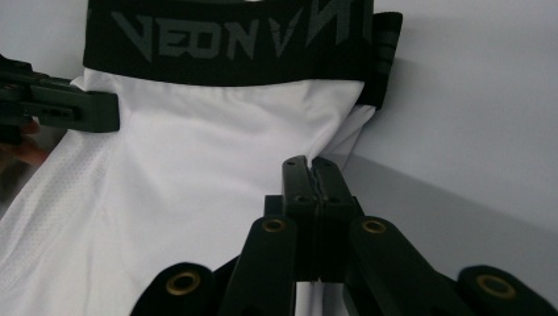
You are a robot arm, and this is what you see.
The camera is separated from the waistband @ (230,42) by 4.8 inches.
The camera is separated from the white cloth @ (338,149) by 3.9 inches.
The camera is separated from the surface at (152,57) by 5.3 inches.
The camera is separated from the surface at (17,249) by 7.0 inches.
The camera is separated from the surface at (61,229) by 6.6 inches.
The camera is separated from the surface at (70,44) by 9.6 inches.
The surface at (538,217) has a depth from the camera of 3.3 inches.
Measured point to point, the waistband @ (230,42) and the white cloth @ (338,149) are 2.6 inches apart.
